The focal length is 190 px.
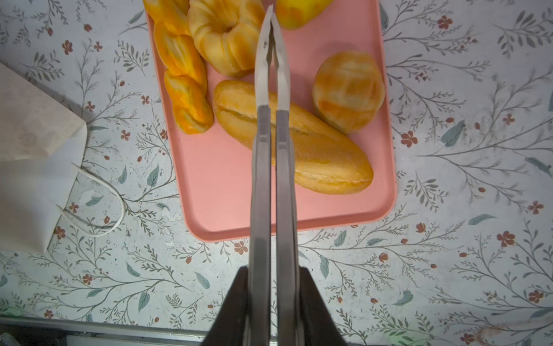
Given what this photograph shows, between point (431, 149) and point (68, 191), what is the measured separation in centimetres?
49.7

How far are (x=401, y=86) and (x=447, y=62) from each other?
0.054 metres

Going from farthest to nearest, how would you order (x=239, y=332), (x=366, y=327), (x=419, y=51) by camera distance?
1. (x=366, y=327)
2. (x=419, y=51)
3. (x=239, y=332)

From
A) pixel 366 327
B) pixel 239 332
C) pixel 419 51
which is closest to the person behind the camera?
pixel 239 332

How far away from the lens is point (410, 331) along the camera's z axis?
0.254 meters

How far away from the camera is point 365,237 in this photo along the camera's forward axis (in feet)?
0.815

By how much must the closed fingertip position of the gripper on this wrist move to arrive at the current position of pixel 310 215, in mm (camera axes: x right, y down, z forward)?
(48, 6, 156)

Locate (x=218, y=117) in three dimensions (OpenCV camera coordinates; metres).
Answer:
(-0.062, -0.053, 0.212)

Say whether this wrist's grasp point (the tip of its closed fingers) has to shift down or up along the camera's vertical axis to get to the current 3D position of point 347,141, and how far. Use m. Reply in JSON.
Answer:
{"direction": "up", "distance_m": 0.077}

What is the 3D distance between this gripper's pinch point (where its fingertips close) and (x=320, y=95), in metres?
0.167

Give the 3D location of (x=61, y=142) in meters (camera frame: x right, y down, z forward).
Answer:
(-0.305, -0.034, 0.276)

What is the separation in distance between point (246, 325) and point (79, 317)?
407 mm

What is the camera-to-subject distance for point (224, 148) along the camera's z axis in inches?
9.96

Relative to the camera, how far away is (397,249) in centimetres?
24.6

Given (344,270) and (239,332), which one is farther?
(344,270)

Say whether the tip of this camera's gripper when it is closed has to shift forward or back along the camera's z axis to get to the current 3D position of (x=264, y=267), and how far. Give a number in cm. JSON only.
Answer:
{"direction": "back", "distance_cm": 2.0}

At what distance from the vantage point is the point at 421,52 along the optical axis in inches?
8.83

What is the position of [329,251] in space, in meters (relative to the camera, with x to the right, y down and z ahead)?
(0.072, 0.102, 0.254)

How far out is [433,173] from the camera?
23.4cm

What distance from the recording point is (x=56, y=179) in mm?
282

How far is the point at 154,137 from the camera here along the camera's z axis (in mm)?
263

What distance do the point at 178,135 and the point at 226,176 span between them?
8.1cm

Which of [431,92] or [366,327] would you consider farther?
[366,327]

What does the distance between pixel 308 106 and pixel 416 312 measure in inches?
11.26

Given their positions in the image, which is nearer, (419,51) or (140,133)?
(419,51)

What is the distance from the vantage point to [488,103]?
0.222 metres

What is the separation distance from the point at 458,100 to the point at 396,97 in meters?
0.069
